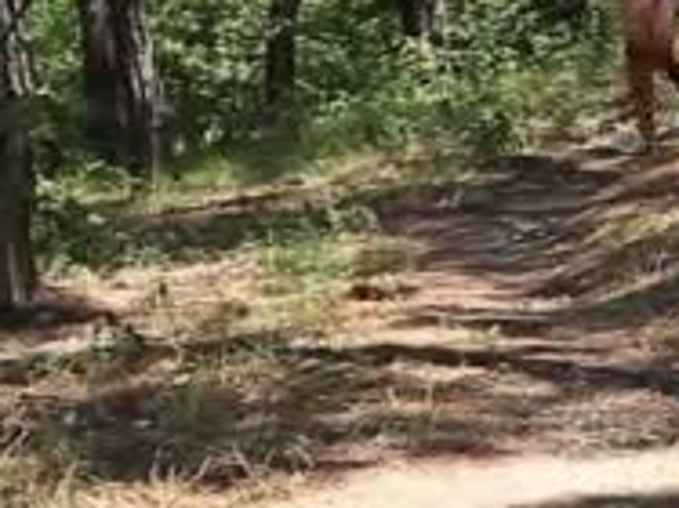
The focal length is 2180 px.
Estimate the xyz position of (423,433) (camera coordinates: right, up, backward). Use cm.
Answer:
(26, -55, -670)

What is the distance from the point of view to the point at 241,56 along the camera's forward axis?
92.8 feet

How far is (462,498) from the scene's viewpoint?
19.7 ft

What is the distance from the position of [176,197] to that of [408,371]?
8673mm

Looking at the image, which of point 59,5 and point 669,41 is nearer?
point 669,41

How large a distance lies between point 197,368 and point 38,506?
1.76 meters

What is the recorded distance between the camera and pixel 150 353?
8.33m

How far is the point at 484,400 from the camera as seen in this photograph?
23.3ft

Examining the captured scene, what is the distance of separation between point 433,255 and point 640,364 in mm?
3327

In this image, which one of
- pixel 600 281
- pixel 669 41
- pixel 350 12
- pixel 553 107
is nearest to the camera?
pixel 600 281

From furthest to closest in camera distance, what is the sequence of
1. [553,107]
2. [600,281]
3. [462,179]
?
[553,107] → [462,179] → [600,281]

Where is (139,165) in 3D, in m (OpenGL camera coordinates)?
(-1.62, 0.72, -18.06)

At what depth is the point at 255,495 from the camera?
618 centimetres

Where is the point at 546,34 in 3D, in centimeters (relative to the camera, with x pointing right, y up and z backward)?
(236, 250, -2491)

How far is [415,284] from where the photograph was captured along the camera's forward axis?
965 cm

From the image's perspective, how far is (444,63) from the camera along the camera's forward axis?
2148 cm

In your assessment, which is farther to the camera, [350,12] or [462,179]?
[350,12]

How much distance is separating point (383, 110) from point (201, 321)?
1004 cm

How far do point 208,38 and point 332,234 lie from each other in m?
17.2

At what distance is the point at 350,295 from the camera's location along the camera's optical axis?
30.7ft

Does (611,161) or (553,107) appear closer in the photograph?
(611,161)

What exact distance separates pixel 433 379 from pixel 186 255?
4.47m

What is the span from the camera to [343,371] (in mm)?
7656
